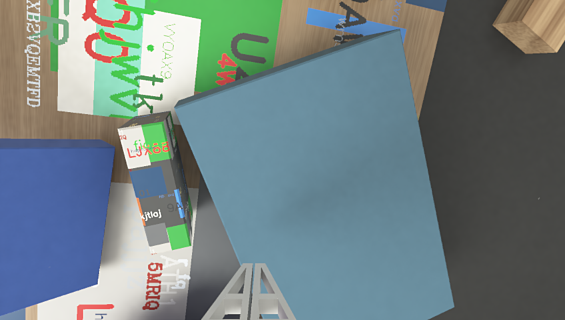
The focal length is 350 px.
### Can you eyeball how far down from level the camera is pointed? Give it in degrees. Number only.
70

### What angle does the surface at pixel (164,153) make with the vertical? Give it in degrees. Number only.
89

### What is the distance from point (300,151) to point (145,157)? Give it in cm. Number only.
6.8

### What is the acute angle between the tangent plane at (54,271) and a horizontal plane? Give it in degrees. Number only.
40

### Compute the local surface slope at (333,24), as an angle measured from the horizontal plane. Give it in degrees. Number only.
0

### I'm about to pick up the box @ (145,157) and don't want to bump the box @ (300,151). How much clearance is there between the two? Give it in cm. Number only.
0.6

